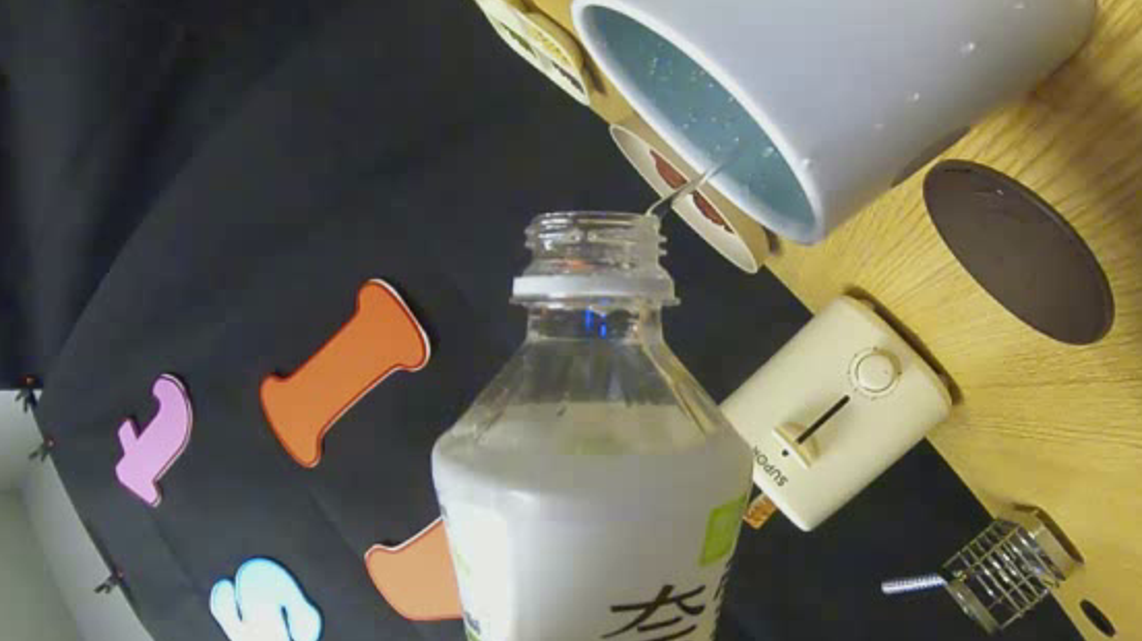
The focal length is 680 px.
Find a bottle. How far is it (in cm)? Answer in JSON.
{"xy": [596, 451], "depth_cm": 9.8}
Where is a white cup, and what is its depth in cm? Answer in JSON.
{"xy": [853, 7], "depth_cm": 7.8}
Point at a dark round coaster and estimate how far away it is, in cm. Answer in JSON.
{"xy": [1010, 240], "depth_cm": 19.2}
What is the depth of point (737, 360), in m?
0.730
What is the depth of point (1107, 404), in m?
0.211
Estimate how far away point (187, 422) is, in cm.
104.4
